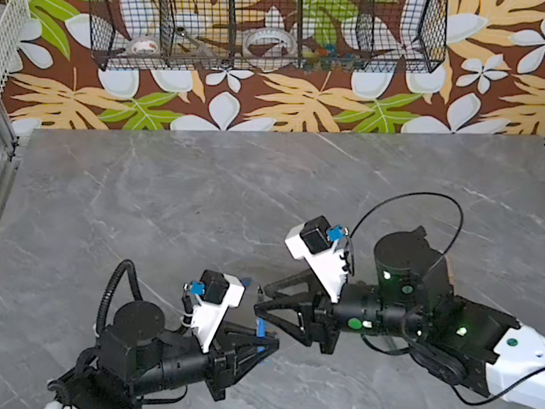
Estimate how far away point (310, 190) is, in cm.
115.1
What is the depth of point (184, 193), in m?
1.140
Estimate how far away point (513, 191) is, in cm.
114.9
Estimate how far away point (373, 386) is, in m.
0.900
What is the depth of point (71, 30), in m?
1.060
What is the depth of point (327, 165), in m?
1.188
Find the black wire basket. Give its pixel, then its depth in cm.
(193, 8), 101.7 cm
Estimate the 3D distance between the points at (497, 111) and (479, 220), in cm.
26.9
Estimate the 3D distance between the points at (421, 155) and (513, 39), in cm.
28.3
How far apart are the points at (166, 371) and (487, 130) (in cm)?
91.2
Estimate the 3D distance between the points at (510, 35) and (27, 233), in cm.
97.9
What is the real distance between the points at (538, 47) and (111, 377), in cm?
96.5
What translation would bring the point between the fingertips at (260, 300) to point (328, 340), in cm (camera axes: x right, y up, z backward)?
7.5, -3.2, 7.3
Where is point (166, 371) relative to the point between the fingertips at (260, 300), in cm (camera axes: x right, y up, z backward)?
-11.1, -7.7, 3.9
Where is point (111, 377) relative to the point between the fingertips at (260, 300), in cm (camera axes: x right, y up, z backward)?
-16.8, -7.5, 7.0
